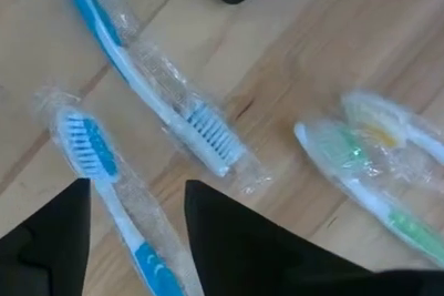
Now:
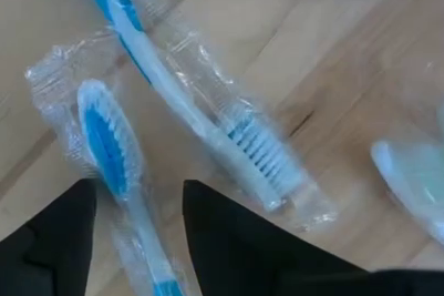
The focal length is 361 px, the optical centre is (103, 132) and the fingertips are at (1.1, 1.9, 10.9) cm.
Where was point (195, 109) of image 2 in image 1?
[161, 100]
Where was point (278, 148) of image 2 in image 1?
[224, 128]
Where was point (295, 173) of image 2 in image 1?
[238, 147]
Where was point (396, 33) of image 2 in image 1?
[306, 43]
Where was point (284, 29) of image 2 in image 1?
[223, 42]
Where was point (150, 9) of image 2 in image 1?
[126, 30]
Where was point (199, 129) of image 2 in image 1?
[164, 115]
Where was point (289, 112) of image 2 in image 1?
[231, 103]
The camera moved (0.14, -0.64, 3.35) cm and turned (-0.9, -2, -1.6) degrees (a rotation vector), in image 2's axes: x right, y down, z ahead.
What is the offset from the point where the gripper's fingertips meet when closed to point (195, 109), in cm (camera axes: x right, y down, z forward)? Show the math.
Match in image 1: (161, 100)
Lens distortion: small
Corrected for the turn = (161, 100) rotated by (0.9, 2, 1.6) degrees = (175, 96)
Parallax in x = 175 - 195 = -20 px
Pixels from centre = 175 - 103 = 72 px
Depth = (focal length * move right - pixels from centre * move ahead) / parallax = (361 * 0.14 - 72 * 3.35) / (-20) = (50.54 - 241.2) / (-20) = -190.66 / (-20) = 9.5 cm
Right of the camera = (x - centre x) * depth / focal length = (195 - 103) * 9.5 / 361 = 2.4 cm
Down from the camera = (y - centre y) * depth / focal length = (109 - 132) * 9.5 / 361 = -0.6 cm
From the fingertips = (right, down, depth) - fingertips = (2.4, -0.6, 9.5) - (1.1, 1.9, 10.9) = (1.3, -2.5, -1.4) cm
Is that point where the fingertips would close? no
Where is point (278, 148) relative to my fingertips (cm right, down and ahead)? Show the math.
Match in image 1: (224, 128)
Lens distortion: small
Corrected for the turn = (224, 128) rotated by (0.9, 2, 1.6) degrees = (238, 126)
Parallax in x = 238 - 278 = -40 px
Pixels from centre = 238 - 103 = 135 px
Depth = (focal length * move right - pixels from centre * move ahead) / parallax = (361 * 0.14 - 135 * 3.35) / (-40) = (50.54 - 452.25) / (-40) = -401.71 / (-40) = 10.0 cm
Right of the camera = (x - centre x) * depth / focal length = (278 - 103) * 10.0 / 361 = 4.8 cm
Down from the camera = (y - centre y) * depth / focal length = (148 - 132) * 10.0 / 361 = 0.4 cm
From the fingertips = (right, down, depth) - fingertips = (4.8, 0.4, 10.0) - (1.1, 1.9, 10.9) = (3.7, -1.5, -0.9) cm
Is that point where the fingertips would close? maybe
